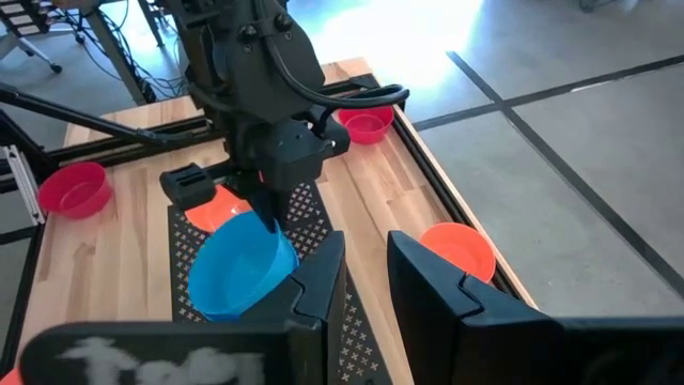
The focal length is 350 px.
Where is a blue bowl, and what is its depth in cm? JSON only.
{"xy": [246, 261], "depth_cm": 42.2}
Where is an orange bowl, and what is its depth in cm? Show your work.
Location: (454, 241)
Endpoints: (432, 227), (495, 265)
Apparent size = sqrt((495 - 432)**2 + (265 - 227)**2) = 74 px
True size ~ 11.1 cm
Depth = focal length * true size / apparent size = 350 * 11.1 / 74 = 52.5 cm
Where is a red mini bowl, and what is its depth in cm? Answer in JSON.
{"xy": [75, 193], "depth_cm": 68.8}
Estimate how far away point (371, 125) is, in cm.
79.4
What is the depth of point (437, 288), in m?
0.072
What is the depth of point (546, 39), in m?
2.550
